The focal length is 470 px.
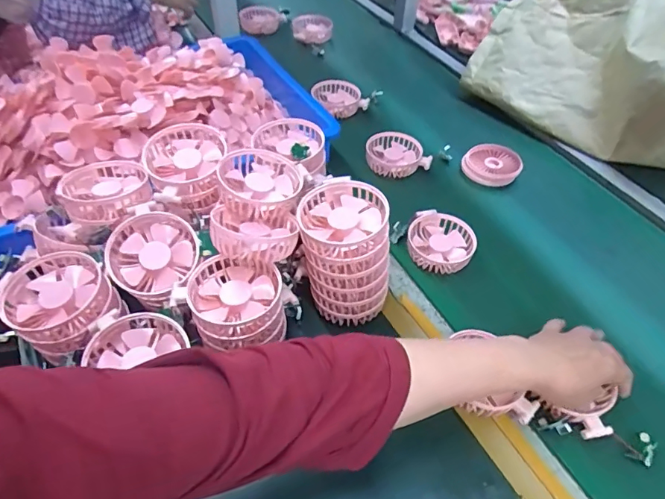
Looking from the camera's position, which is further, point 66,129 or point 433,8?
point 433,8

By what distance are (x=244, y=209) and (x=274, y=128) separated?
7.48 inches

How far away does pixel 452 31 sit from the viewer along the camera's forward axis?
3.583ft

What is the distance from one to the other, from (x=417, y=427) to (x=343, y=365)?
17.9cm

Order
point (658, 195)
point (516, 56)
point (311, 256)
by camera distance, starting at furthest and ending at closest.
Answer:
point (516, 56) > point (658, 195) > point (311, 256)

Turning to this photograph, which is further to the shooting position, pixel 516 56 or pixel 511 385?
pixel 516 56

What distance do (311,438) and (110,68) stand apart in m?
0.661

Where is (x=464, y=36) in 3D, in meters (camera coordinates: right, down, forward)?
(0.310, -0.501, 1.089)

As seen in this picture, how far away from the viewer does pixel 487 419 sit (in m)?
0.461

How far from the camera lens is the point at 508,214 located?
763 millimetres

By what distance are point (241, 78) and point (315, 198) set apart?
38.2 cm

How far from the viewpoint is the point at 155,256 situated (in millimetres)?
506

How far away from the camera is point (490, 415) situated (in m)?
0.461

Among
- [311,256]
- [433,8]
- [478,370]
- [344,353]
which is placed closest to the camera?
[344,353]

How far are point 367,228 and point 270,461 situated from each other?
23.9cm

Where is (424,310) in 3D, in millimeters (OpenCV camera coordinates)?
(113, 75, 568)

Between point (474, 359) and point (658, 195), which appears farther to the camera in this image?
point (658, 195)

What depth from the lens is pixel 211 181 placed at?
535 millimetres

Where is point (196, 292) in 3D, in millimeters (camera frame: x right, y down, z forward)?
(-137, 44, 476)

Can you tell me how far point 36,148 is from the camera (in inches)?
25.58

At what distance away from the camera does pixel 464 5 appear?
3.800ft

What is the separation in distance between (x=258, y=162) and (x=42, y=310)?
0.880ft

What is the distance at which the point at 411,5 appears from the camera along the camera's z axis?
106.6 cm
